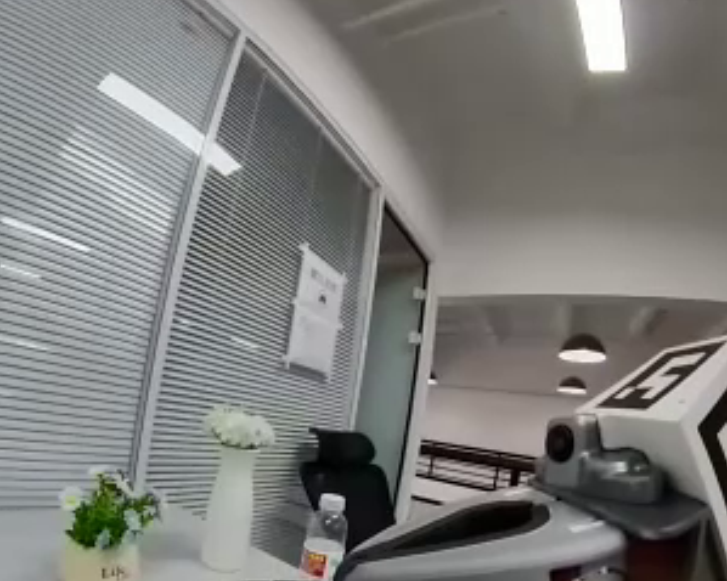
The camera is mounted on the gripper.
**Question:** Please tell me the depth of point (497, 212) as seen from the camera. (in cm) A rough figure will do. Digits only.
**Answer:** 310

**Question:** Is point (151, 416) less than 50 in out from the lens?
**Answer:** yes

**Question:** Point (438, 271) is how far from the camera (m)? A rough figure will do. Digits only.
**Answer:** 3.09

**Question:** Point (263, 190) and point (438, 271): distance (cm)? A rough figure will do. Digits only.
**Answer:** 197

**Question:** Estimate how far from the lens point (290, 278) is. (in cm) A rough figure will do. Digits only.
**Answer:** 147

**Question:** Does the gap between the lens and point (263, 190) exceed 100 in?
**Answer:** no

